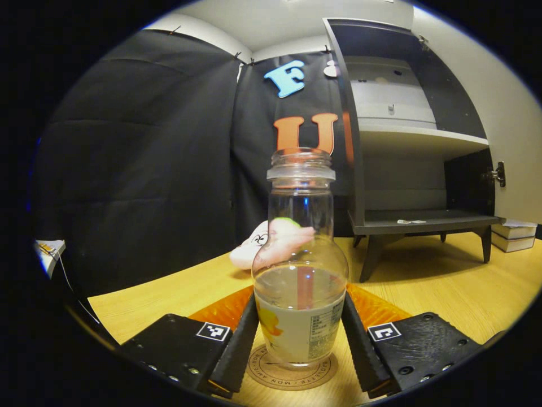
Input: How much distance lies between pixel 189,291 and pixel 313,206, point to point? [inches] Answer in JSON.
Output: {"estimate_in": 13.9}
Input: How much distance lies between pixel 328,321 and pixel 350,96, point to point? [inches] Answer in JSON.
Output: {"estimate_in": 15.4}
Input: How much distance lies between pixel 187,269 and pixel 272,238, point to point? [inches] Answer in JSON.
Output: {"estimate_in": 16.6}
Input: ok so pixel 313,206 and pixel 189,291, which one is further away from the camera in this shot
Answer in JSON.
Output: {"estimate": "pixel 189,291"}
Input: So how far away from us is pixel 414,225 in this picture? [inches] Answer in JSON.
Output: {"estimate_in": 9.5}
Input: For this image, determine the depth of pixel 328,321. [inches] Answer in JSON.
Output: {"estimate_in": 3.4}
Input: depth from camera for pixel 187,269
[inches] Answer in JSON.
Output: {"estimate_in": 16.3}
